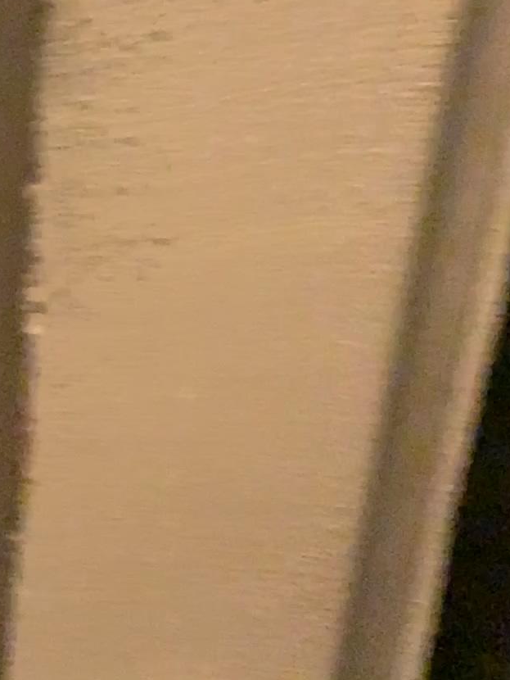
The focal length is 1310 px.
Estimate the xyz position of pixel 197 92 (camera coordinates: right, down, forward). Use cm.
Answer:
(-3, -13, 71)

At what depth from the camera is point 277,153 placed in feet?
2.41

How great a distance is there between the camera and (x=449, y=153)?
79 centimetres

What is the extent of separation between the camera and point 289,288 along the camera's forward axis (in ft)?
2.57

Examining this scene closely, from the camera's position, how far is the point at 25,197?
74cm

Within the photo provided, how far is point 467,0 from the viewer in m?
0.75

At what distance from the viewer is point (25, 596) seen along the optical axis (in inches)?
33.3

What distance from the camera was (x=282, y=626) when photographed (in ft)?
2.98

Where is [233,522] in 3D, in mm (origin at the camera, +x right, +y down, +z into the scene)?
(-14, 114, 855)

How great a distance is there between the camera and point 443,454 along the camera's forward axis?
0.86 m

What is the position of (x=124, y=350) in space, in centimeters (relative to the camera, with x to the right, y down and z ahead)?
(-8, 1, 77)

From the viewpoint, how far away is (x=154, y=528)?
837 mm
